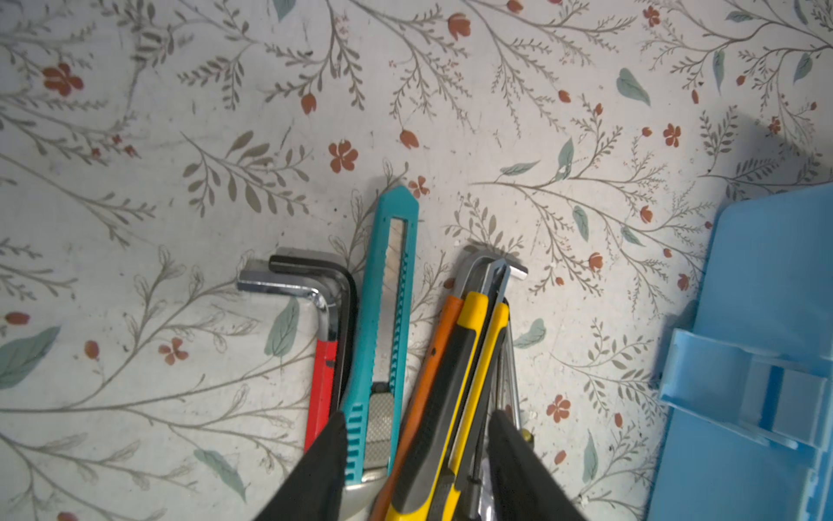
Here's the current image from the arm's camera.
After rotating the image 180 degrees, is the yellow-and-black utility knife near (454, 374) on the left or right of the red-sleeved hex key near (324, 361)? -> Left
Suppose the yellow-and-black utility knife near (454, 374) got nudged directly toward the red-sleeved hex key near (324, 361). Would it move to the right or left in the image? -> Left
